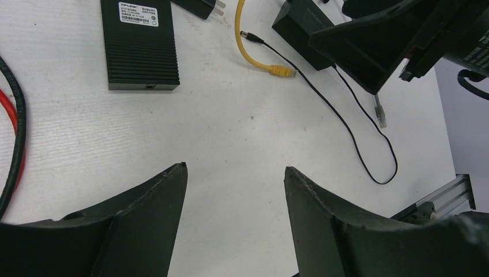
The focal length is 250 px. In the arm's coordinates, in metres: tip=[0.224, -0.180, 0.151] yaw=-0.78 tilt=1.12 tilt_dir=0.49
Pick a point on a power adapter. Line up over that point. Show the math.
Power adapter: pixel (301, 19)
Where the gripper would land: (170, 173)
Offset right in the picture ~ 0.157 m
Offset up in the picture ~ 0.211 m
Picture right, in the arm's axes = (cos(yaw), sin(yaw)) = (cos(-0.78), sin(-0.78)) = (0.711, -0.703)
Picture up, in the arm's axes = (-sin(yaw), cos(yaw)) = (0.703, 0.711)
Move = offset right * picture right + offset up * picture up = 0.157 * (0.711, -0.703) + 0.211 * (0.703, 0.711) = (0.260, 0.040) m
Target = tip + move = (0.224, -0.180) + (0.260, 0.040) = (0.484, -0.140) m
Distance to move = sqrt(0.260**2 + 0.040**2) = 0.263 m
Already lined up (within 0.02 m)? 0.263 >= 0.02, so no
